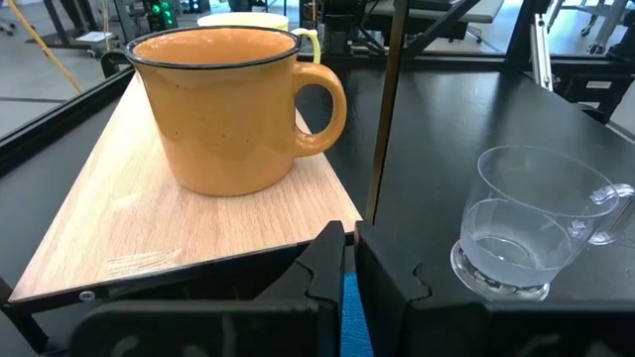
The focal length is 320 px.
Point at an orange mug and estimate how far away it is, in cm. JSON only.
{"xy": [233, 109], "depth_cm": 19.3}
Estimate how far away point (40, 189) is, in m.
0.309
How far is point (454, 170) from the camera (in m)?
0.342
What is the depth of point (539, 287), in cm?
22.1
